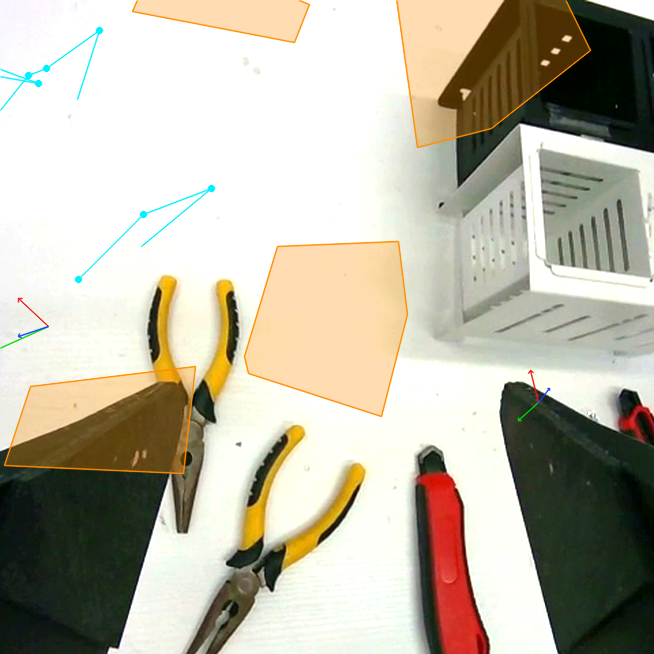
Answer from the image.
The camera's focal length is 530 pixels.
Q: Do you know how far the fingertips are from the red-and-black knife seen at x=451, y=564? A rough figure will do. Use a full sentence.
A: The red-and-black knife seen at x=451, y=564 is located 26 cm from the end effector's fingertips.
